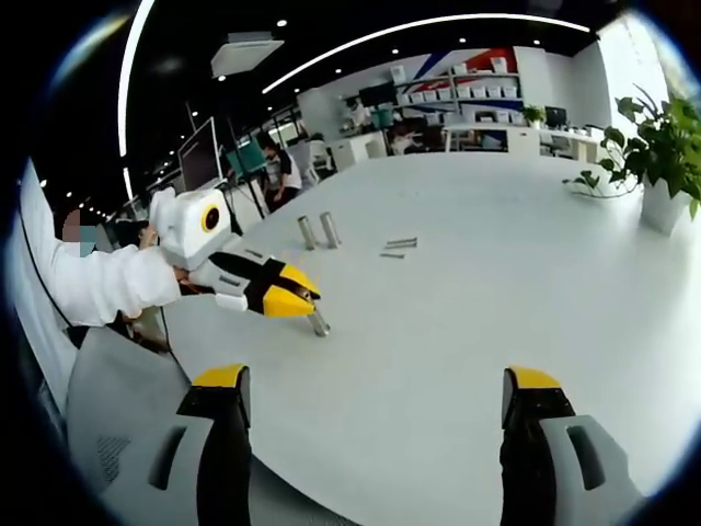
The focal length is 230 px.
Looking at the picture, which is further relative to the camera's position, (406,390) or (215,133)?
(215,133)

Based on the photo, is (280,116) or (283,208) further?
(280,116)

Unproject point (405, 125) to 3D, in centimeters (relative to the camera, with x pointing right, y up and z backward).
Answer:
(78.3, 269.4, -374.7)

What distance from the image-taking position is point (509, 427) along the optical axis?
6.0cm

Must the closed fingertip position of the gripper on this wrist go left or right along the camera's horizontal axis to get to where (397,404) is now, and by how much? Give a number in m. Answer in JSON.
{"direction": "right", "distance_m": 0.024}

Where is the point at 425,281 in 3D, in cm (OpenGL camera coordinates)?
(7.8, -1.6, -28.8)

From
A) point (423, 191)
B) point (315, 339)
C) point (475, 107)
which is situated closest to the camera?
point (315, 339)

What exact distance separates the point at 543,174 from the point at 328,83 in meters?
5.652

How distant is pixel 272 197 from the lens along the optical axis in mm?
2172

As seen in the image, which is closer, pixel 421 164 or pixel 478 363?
pixel 478 363

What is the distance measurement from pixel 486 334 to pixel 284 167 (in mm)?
2396

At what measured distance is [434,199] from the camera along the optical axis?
49.5 centimetres

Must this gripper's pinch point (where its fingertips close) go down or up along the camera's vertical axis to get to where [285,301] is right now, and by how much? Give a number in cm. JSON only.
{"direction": "up", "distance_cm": 3.2}

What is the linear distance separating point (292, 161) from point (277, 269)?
239.0 centimetres

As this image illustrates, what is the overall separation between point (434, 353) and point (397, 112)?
431.6cm

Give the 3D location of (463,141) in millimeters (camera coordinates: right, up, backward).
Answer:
(1846, 2345, -3573)

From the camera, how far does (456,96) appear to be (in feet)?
11.417

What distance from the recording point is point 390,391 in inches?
7.20

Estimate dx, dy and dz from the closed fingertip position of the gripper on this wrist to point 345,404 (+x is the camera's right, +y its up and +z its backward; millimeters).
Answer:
(-21, -59, -55)

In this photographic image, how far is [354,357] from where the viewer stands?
222 mm

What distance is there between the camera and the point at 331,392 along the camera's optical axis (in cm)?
19.4

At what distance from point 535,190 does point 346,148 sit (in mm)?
3056

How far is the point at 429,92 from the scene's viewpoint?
3665mm

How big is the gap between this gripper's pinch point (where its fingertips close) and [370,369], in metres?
0.088

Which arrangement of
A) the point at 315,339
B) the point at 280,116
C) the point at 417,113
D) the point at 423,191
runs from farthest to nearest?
the point at 280,116
the point at 417,113
the point at 423,191
the point at 315,339

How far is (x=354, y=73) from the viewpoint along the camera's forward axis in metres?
3.914

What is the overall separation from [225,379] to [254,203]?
7.334 feet
